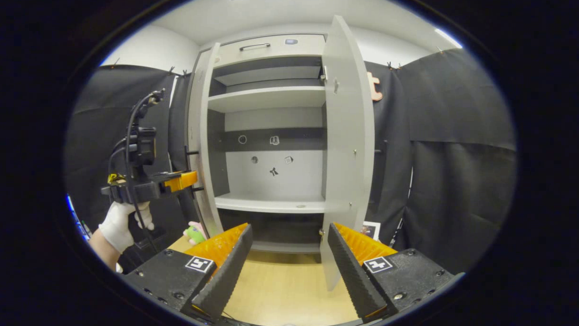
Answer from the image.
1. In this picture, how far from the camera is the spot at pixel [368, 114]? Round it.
18cm
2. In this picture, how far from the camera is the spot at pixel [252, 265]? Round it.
59cm
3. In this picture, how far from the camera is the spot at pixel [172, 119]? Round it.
86cm
